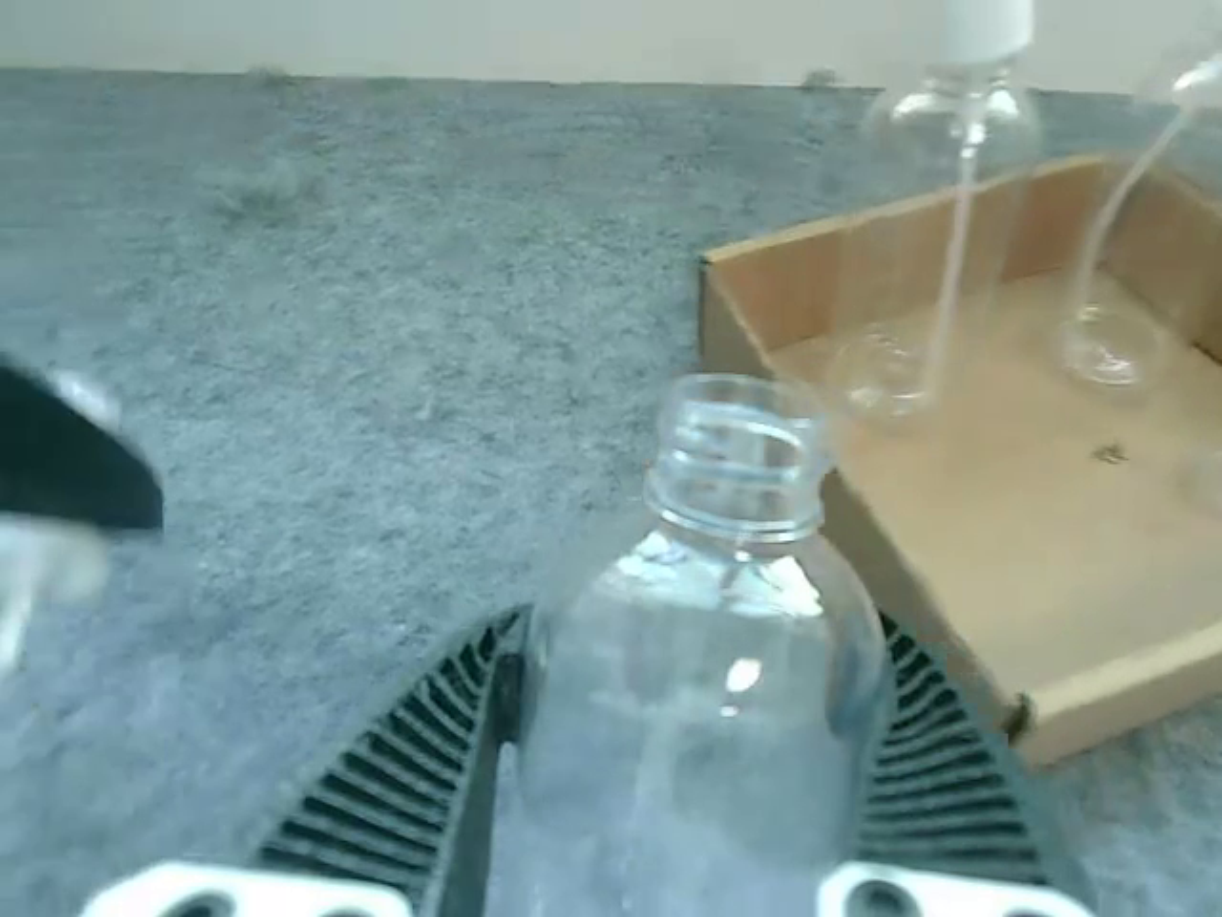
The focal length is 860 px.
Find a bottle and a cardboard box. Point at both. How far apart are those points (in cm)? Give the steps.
Bottle: pixel (707, 707), depth ≈ 10.0 cm
Cardboard box: pixel (1028, 530), depth ≈ 23.0 cm
Gap in the image plane ≈ 9.7 cm
Depth gap = 23.0 - 10.0 = 13.0 cm
Straight-line distance = √(gap in the image plane² + depth gap²) = √(9.7² + 13.0²) = 16.2 cm
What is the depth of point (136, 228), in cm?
34.6
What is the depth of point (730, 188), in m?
0.347
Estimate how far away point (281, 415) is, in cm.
27.3
